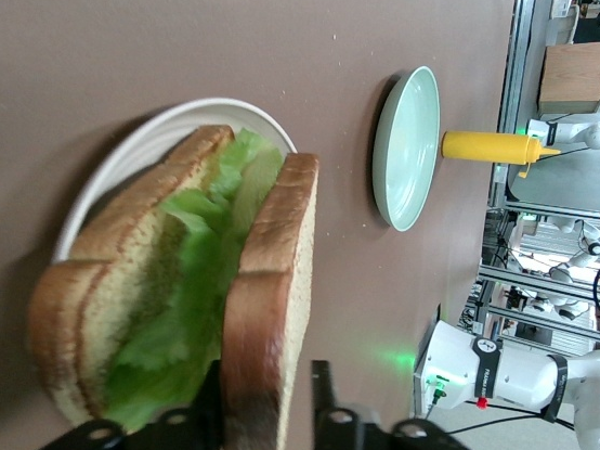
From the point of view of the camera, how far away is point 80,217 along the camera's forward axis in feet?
0.554

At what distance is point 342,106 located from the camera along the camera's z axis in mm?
398

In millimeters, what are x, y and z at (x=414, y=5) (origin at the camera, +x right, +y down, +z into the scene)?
(139, -267, 510)

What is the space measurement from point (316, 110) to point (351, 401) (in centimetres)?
40.6

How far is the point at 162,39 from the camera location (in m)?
0.214

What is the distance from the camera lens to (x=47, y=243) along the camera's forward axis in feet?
0.598

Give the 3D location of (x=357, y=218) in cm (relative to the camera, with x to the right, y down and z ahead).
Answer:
(6.6, -0.7, 47.8)

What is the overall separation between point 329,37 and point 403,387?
0.707 m

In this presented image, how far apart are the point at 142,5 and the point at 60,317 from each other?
0.487 feet

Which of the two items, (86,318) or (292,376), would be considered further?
(292,376)

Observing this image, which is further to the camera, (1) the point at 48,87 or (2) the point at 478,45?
(2) the point at 478,45

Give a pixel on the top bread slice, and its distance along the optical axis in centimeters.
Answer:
(270, 307), 12.7 centimeters

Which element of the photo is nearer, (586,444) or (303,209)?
(303,209)

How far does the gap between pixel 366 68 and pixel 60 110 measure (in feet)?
1.058

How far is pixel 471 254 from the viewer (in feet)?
4.519

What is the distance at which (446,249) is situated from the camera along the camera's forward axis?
982 millimetres

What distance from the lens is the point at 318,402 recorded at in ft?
0.422

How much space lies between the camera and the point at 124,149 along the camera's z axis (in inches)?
7.18
